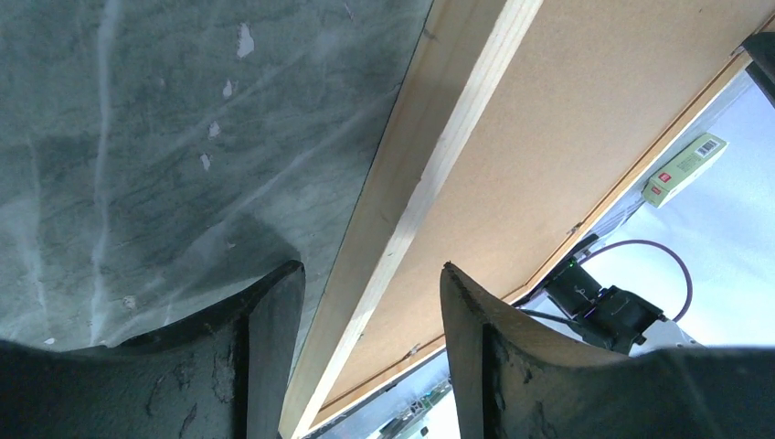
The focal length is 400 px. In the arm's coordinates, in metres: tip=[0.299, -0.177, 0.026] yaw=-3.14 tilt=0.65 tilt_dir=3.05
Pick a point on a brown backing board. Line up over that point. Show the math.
Brown backing board: pixel (617, 59)
Going straight down, the gripper lands at: (364, 260)
Error right in the image ≈ 0.139 m
Error up in the image ≈ 0.034 m
Image right, in the arm's axes = (cos(yaw), sin(yaw)) = (cos(-3.14), sin(-3.14)) = (-1.000, -0.002)
Image up, in the arm's axes = (-sin(yaw), cos(yaw)) = (0.002, -1.000)
Move = error right × image right + error up × image up = 0.139 × (-1.000, -0.002) + 0.034 × (0.002, -1.000) = (-0.139, -0.034) m
Target = tip + move = (0.299, -0.177) + (-0.139, -0.034) = (0.160, -0.211) m
Distance to move = √((-0.139)² + (-0.034)²) = 0.143 m
Lined up already (within 0.02 m)? 0.143 ≥ 0.02, so no
